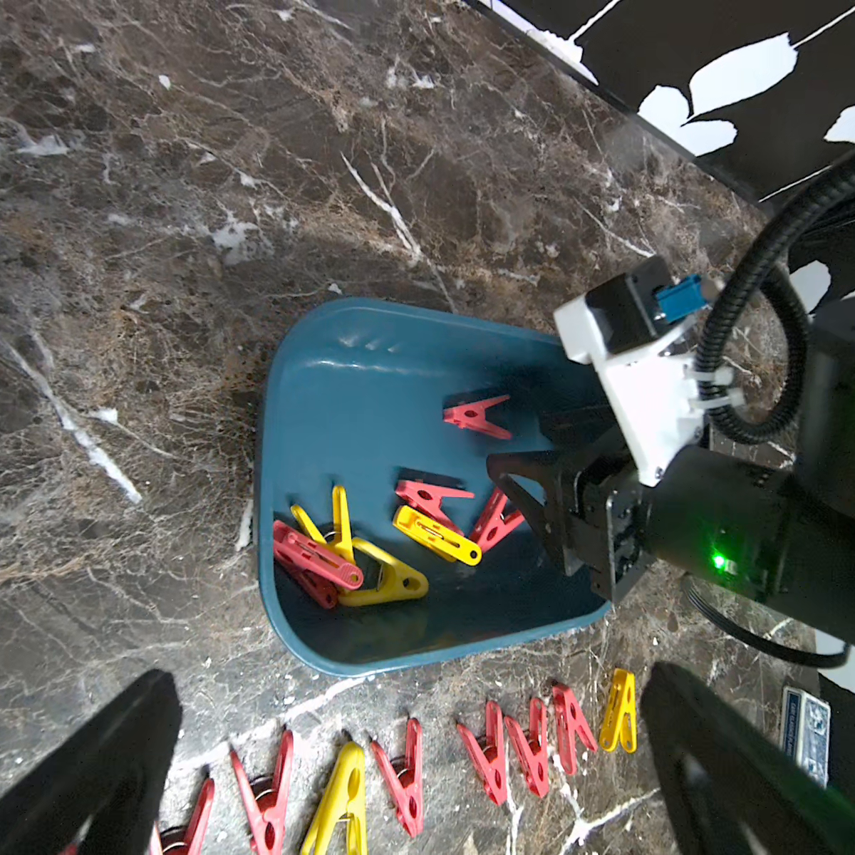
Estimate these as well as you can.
Hey, can you tell me whether the gripper is to the left of the red peg at (x=486, y=749)?
Answer:
yes
So if the arm pushes the gripper 60 mm forward, do the fingertips end up past the red clothespin at (x=405, y=781) or not?
Answer:
no
